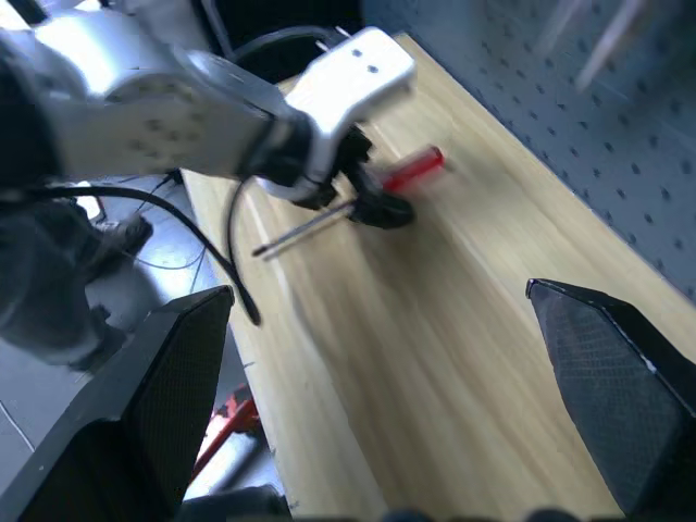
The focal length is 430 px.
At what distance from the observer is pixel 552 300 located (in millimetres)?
93

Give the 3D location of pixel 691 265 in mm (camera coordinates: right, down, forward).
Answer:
(217, 3, 263)

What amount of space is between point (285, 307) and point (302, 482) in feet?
0.399

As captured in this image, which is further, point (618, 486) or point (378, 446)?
point (378, 446)

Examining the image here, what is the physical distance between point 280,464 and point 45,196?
20.2 cm

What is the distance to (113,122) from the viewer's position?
6.94 inches

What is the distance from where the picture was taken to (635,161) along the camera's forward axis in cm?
26.8

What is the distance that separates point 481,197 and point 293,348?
0.190 m

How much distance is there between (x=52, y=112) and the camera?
161 mm

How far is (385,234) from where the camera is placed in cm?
34.5

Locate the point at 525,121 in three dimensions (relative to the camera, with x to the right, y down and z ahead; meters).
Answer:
(0.151, -0.116, 0.351)

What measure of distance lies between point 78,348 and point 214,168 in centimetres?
85.7

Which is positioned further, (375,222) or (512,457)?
(375,222)

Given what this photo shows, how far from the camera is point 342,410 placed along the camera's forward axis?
0.925 ft

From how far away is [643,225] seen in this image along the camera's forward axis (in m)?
0.284

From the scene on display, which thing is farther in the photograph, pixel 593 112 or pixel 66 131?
pixel 593 112

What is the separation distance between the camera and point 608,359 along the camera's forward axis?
0.074m

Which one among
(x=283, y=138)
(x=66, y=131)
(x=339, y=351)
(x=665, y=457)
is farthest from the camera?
(x=339, y=351)

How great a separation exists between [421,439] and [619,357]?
0.215 m

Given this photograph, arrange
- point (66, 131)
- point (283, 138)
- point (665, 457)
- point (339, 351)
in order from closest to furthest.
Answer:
1. point (665, 457)
2. point (66, 131)
3. point (283, 138)
4. point (339, 351)

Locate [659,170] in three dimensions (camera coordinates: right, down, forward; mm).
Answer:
(192, -55, 256)

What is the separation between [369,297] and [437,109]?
207 mm

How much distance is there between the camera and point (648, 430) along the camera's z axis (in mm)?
64
